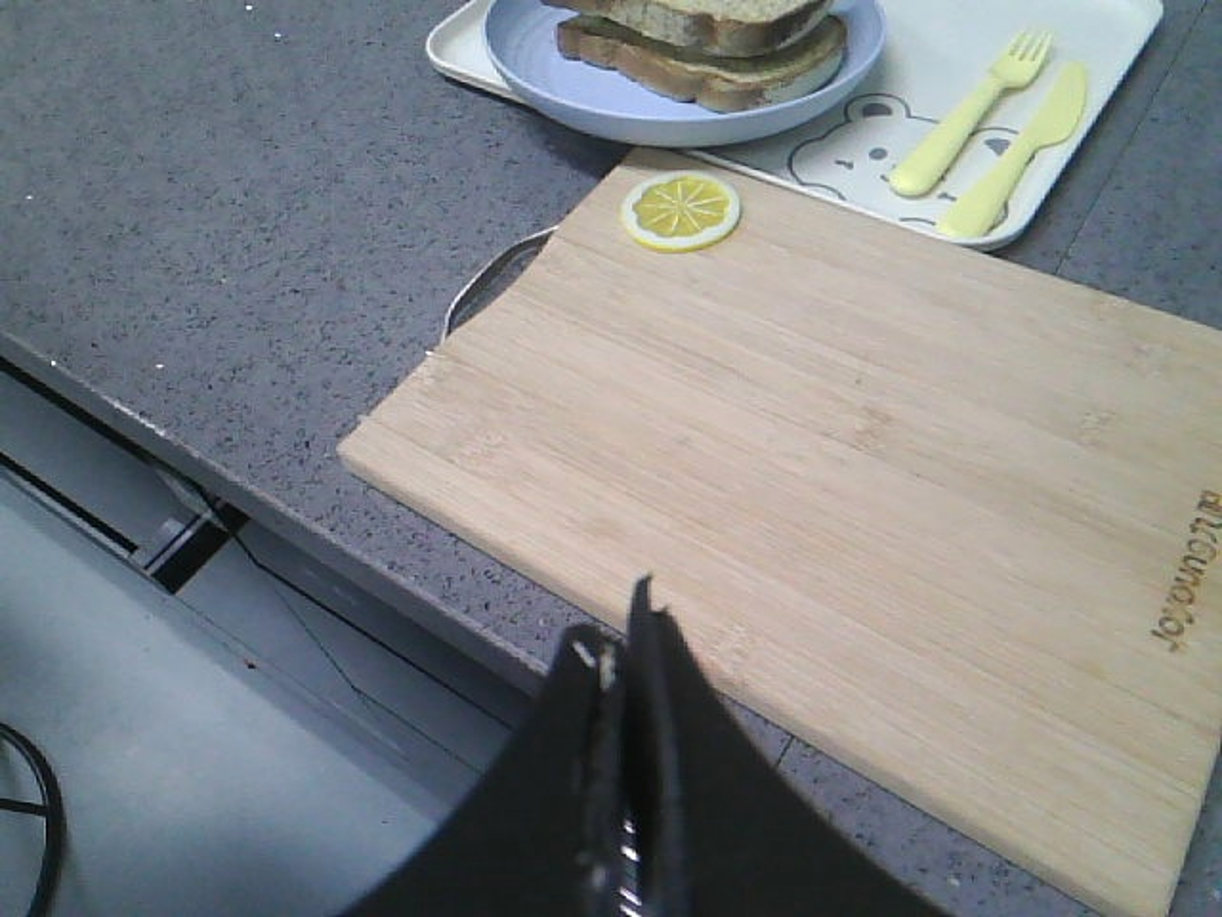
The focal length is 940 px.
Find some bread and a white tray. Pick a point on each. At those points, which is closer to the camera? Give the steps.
Bread: at (722, 85), depth ≈ 49.4 cm
White tray: at (944, 42), depth ≈ 55.6 cm
Compare the depths: 49.4 < 55.6
Closer: bread
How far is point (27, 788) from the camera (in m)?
1.200
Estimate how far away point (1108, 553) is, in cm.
33.4
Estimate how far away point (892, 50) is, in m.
0.557
